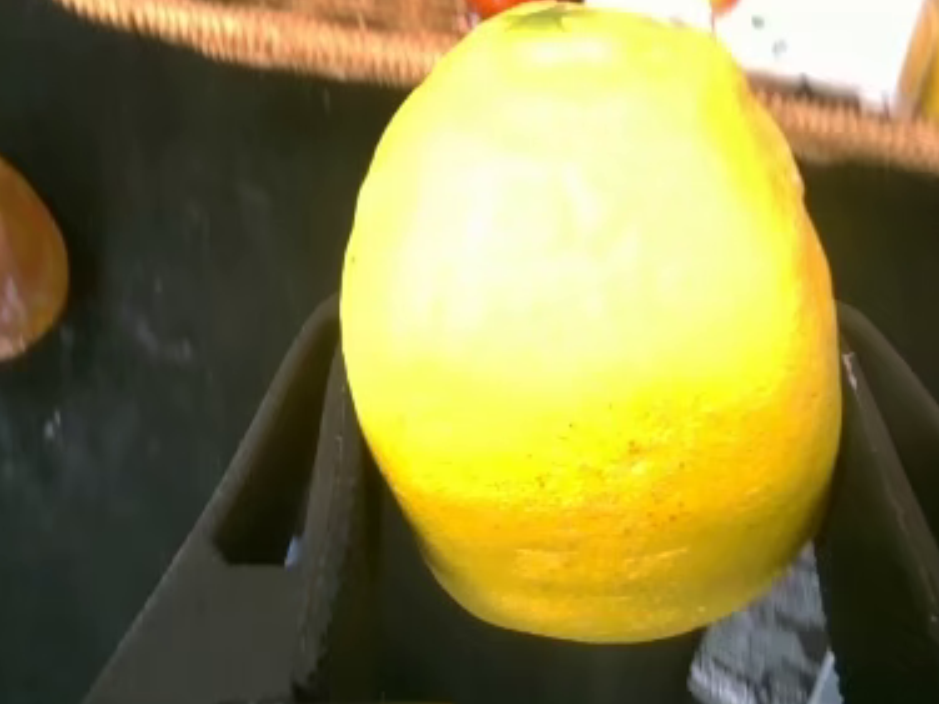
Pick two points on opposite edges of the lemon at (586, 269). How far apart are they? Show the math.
Actual span ~ 8.2 cm
Edges: (577, 7), (601, 643)
Span in the image = sqrt((601 - 577)**2 + (643 - 7)**2) = 636 px
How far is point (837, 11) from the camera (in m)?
0.176
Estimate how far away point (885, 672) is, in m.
0.093
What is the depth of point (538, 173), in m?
0.084
